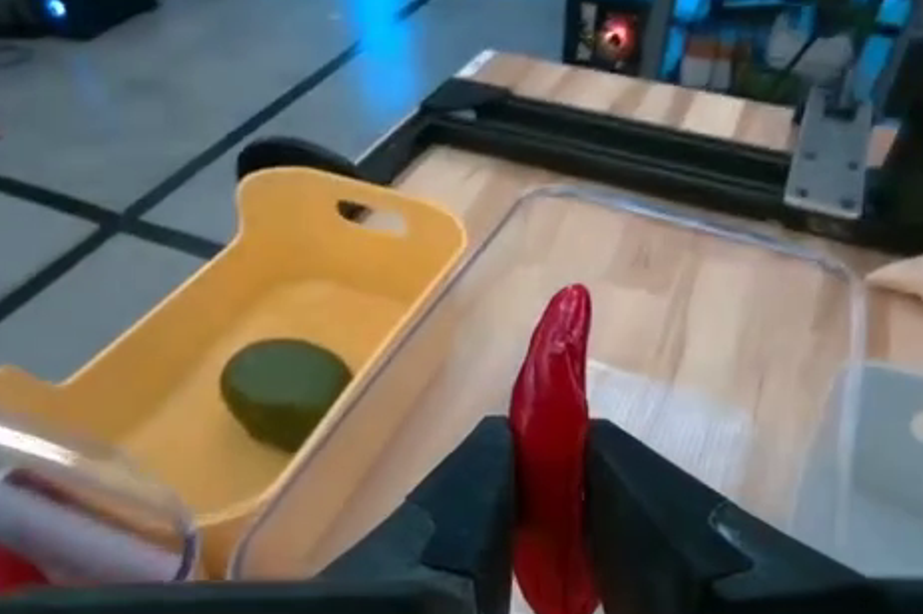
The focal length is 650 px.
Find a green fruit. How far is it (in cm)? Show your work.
Position in the image: (284, 381)
Endpoints: (245, 427), (310, 344)
Size in the image = √((310 - 245)² + (427 - 344)²) = 105 px
Real size ≈ 5.0 cm
Distance from the camera = focal length × real size / size in the image = 650 × 5.0 / 105 = 31.0 cm
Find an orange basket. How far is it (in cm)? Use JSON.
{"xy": [313, 274], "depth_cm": 40.0}
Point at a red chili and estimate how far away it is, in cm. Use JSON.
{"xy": [551, 401], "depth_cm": 9.8}
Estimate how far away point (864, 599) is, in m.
0.037
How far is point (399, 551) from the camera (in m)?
0.063
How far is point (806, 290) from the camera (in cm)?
41.0
